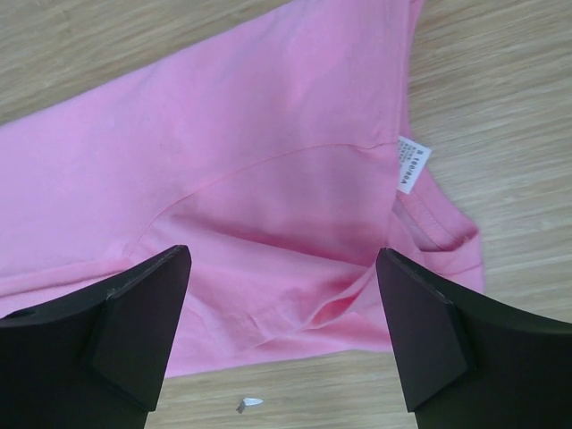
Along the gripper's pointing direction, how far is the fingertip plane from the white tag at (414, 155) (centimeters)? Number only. 8.5
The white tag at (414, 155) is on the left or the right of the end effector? right
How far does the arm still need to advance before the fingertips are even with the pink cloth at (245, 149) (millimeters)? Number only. 107
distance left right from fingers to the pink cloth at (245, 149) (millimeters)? left: 27
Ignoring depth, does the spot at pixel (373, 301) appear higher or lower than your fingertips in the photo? lower
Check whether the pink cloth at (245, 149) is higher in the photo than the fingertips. yes
